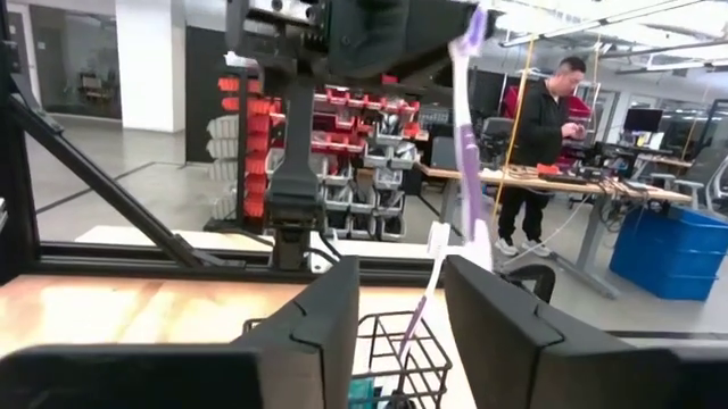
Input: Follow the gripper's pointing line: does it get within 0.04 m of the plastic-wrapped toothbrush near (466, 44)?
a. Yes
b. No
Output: b. No
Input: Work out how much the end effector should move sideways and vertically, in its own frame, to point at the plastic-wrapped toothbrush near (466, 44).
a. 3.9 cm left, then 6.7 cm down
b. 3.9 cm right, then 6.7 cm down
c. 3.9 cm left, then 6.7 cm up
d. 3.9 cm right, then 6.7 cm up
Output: d. 3.9 cm right, then 6.7 cm up
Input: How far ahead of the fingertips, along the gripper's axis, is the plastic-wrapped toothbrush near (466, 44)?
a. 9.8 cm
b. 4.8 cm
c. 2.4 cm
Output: a. 9.8 cm
